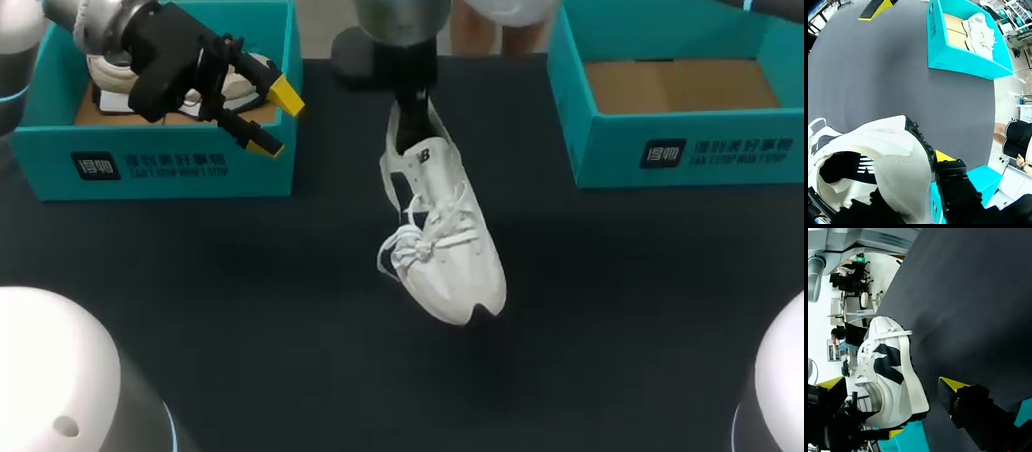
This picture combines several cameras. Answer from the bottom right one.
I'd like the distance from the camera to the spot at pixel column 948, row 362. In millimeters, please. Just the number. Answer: 384
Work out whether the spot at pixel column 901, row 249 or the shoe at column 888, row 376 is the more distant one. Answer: spot at pixel column 901, row 249
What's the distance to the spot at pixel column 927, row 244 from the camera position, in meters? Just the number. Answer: 0.389
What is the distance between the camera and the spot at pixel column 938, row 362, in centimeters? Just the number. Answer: 41.7
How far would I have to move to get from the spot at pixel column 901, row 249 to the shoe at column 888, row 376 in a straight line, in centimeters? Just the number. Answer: 84.3
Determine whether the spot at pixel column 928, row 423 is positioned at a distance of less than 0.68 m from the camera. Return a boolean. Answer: true
